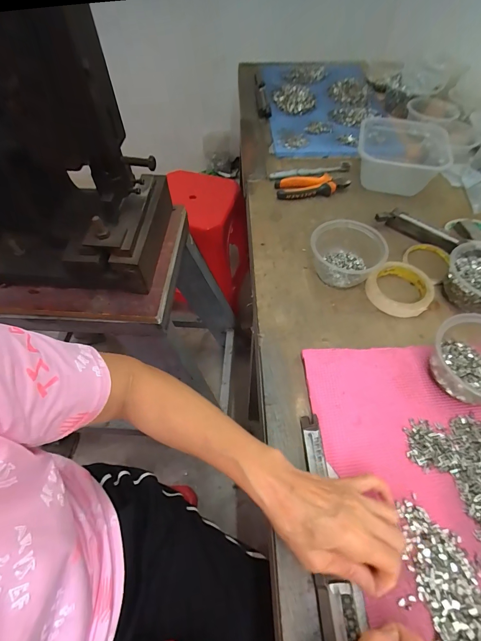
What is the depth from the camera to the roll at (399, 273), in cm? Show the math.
Edge pixels: (364, 289), (434, 289)
Real span parallel to the image plane: about 11.0 cm
Span in the image = 434 - 364 = 70 px
Focal length: about 320 px
Distance = focal length * real span / span in the image = 320 * 11.0 / 70 = 50.3 cm
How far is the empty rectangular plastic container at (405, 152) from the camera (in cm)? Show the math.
Edge pixels: (360, 156), (452, 156)
Real span parallel to the image plane: about 19.5 cm
Span in the image = 452 - 360 = 92 px
Distance = focal length * real span / span in the image = 320 * 19.5 / 92 = 67.8 cm
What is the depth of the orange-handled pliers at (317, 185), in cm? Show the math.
Edge pixels: (275, 189), (350, 181)
Real span parallel to the image plane: about 15.4 cm
Span in the image = sqrt((350 - 275)^2 + (189 - 181)^2) = 75 px
Distance = focal length * real span / span in the image = 320 * 15.4 / 75 = 65.7 cm
